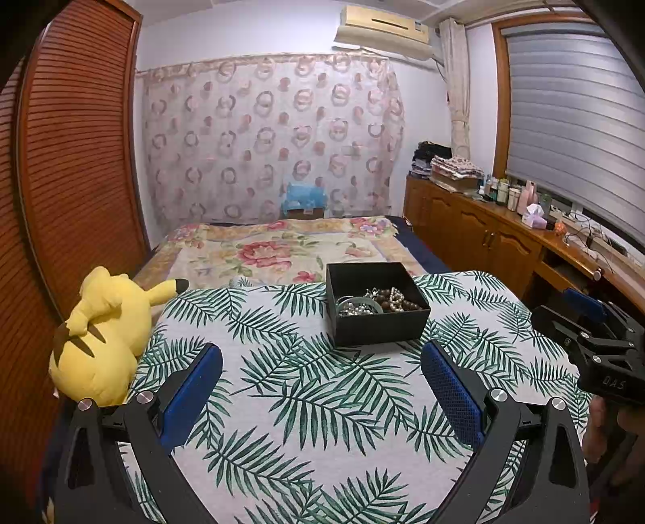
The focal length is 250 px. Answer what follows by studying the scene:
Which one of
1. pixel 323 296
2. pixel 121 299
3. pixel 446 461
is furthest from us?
pixel 121 299

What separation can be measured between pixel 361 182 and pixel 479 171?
3.457ft

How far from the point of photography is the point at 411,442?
7.99 inches

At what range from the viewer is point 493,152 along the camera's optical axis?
148.3 cm

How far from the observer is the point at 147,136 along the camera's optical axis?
151.4cm

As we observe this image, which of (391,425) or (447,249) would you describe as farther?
(447,249)

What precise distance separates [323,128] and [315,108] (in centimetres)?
19.9

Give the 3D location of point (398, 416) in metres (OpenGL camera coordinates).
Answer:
(0.084, -0.156, -0.232)

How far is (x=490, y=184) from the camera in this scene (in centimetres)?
150.6

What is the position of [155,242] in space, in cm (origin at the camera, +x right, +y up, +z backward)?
(-163.9, 31.0, -201.7)

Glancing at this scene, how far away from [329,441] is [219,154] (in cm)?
214.3

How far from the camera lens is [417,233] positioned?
7.109ft

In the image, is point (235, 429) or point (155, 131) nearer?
point (235, 429)

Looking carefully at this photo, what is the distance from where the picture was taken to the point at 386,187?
7.068 ft

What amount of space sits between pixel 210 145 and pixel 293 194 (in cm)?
86.3

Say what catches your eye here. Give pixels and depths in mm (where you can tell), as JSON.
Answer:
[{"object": "black box", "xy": [377, 308]}, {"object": "desk", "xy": [282, 387], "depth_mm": 266}, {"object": "yellow plush toy", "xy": [101, 339]}]

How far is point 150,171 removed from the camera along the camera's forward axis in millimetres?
1678

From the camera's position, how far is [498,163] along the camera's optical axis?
146.2 centimetres
